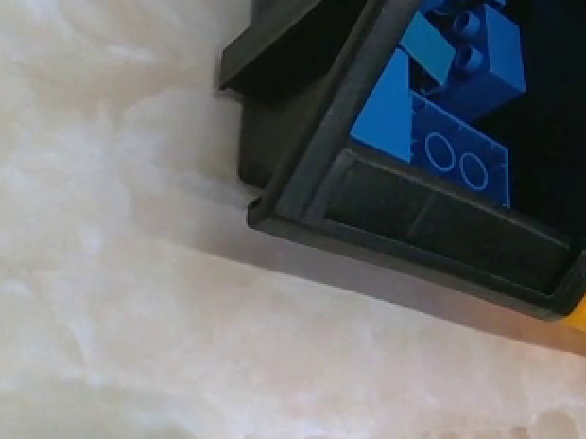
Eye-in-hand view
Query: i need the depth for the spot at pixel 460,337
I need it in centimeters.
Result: approximately 24.8 centimeters
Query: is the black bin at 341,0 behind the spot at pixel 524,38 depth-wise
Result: no
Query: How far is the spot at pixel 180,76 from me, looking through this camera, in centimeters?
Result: approximately 21.4 centimeters
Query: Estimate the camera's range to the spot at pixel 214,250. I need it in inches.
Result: approximately 7.9 inches
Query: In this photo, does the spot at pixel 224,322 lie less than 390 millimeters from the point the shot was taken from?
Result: yes
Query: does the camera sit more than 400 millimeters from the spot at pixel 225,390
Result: no
